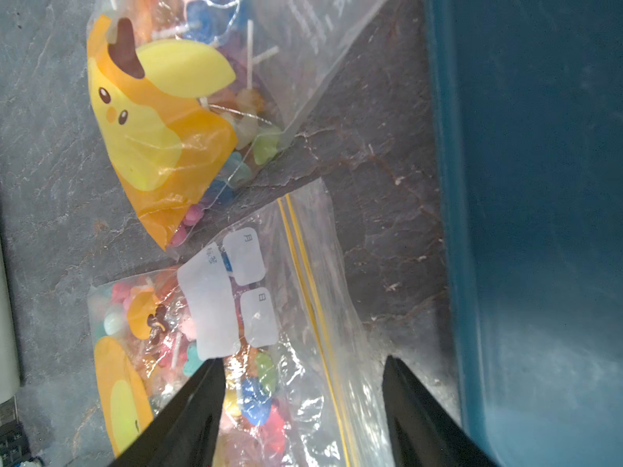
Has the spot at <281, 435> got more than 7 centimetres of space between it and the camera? yes
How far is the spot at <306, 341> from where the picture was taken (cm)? ~14.1 centimetres
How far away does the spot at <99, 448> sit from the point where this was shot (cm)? ~23.8 centimetres
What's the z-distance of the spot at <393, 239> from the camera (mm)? ~127 millimetres
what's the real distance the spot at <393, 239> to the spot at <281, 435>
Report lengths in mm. ~121 millimetres
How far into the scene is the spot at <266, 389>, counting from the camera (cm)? ~15.1 centimetres
